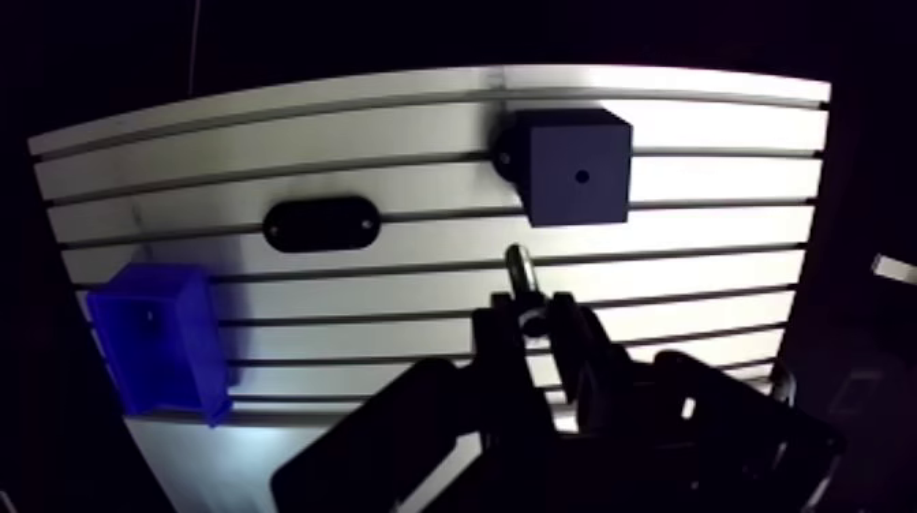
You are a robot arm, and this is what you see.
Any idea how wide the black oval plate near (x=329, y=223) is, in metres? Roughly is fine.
0.04 metres.
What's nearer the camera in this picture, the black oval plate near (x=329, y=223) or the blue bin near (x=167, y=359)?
The black oval plate.
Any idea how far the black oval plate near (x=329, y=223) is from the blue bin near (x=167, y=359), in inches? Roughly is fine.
10 inches.
